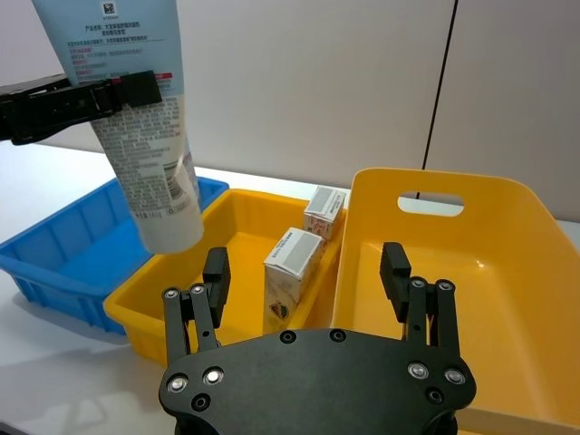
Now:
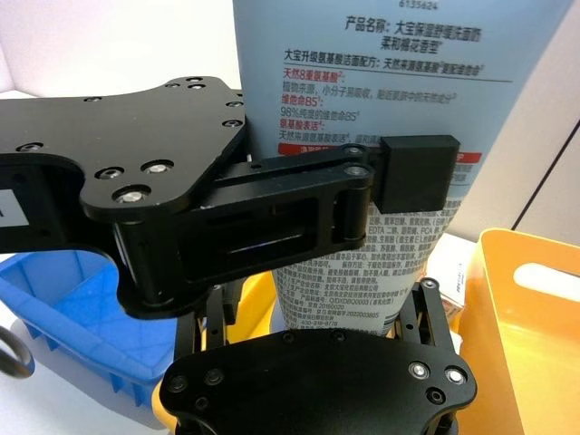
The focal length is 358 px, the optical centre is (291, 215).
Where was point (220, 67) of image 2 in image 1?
hidden
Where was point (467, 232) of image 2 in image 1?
hidden
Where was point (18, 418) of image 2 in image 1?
[22, 348]
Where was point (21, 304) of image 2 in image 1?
[14, 265]
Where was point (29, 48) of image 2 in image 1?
hidden
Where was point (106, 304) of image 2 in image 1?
[83, 275]
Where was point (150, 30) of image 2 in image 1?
hidden
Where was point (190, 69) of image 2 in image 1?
hidden
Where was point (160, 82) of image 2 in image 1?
hidden
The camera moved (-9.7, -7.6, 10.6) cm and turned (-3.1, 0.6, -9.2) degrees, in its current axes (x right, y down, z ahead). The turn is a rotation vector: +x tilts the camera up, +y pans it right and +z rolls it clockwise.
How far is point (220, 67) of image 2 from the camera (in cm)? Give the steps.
In image 1: hidden, so can't triangulate
Estimated depth ≈ 53.4 cm
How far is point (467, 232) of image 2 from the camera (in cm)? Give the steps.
In image 1: hidden, so can't triangulate
Estimated depth ≈ 51.6 cm
